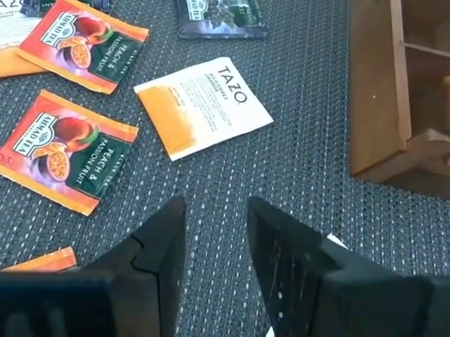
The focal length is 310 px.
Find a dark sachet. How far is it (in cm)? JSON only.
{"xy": [212, 19], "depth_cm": 25.9}
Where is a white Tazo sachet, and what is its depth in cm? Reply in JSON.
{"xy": [203, 108], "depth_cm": 22.3}
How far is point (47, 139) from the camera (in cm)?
19.8
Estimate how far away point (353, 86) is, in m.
0.244
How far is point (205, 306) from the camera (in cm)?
17.0
